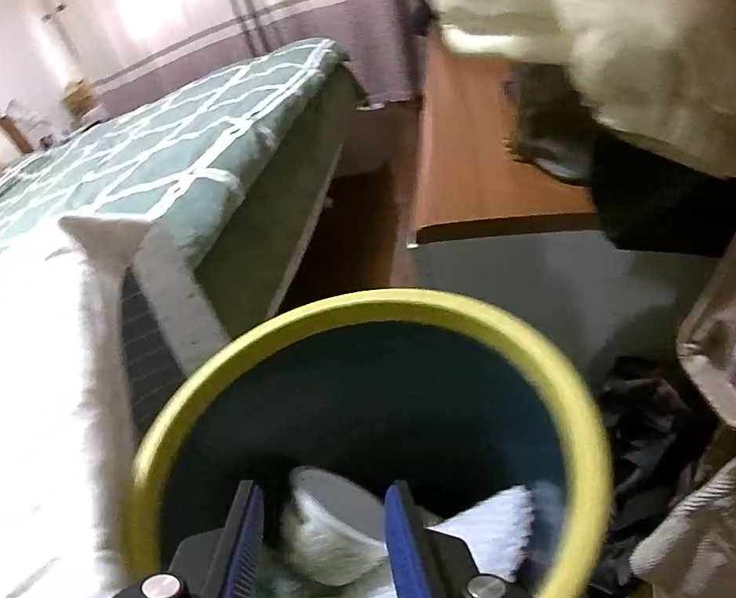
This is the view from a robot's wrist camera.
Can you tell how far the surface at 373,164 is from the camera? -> Approximately 223 cm.
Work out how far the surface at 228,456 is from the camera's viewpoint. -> Approximately 28 cm.
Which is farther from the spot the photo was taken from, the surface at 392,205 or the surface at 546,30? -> The surface at 392,205.
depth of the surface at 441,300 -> Roughly 27 cm.
